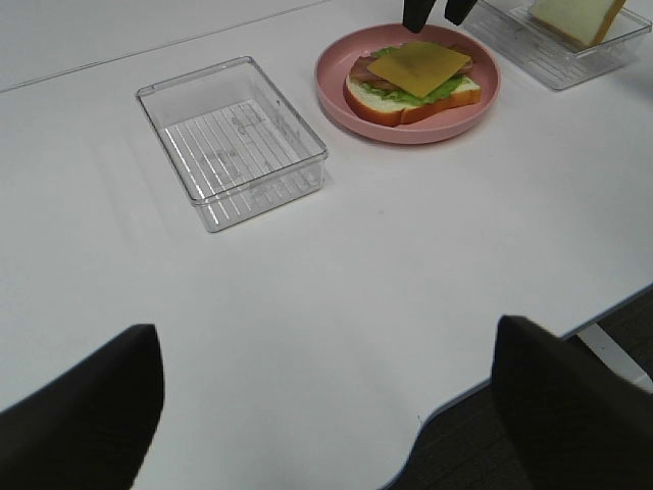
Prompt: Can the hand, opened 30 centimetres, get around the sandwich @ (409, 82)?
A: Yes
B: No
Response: A

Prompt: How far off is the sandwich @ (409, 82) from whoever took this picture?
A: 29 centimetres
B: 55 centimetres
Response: B

